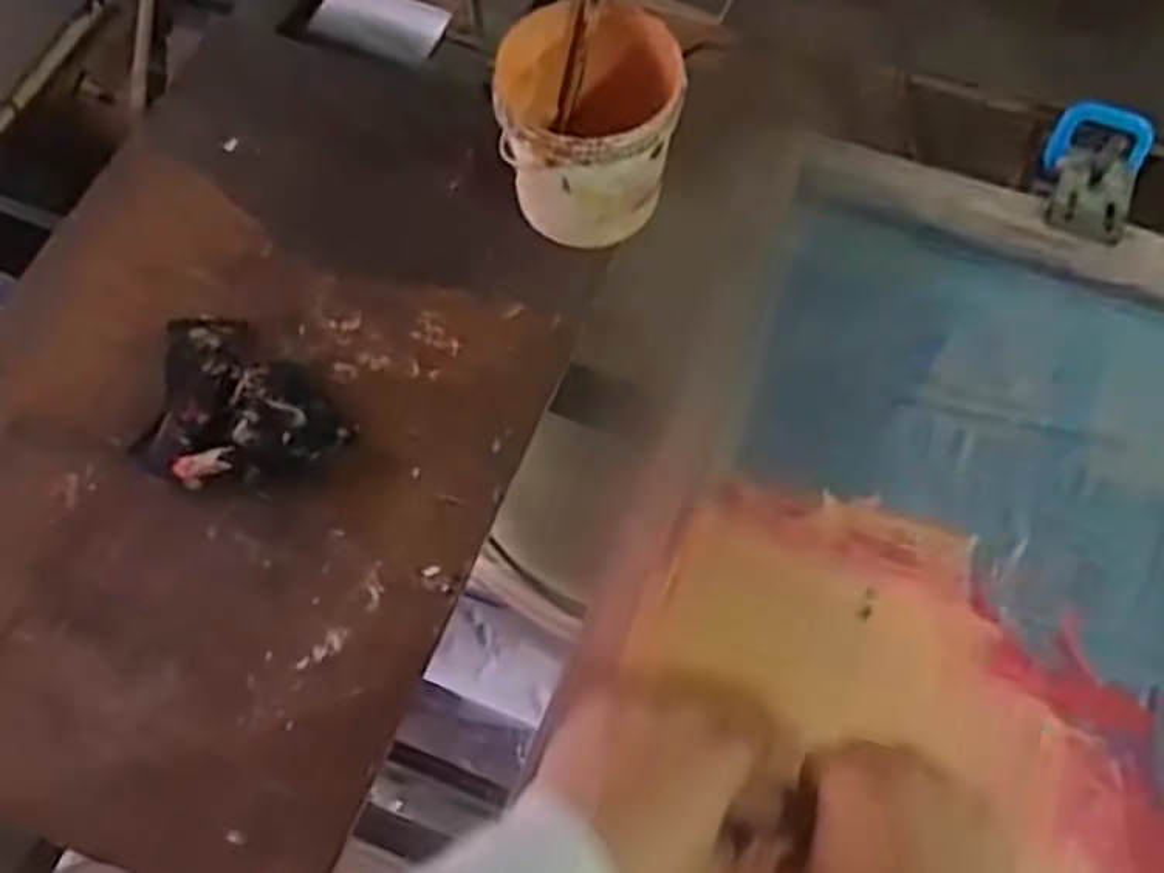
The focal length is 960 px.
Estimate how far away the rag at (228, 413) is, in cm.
64.1
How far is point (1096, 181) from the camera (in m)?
0.70
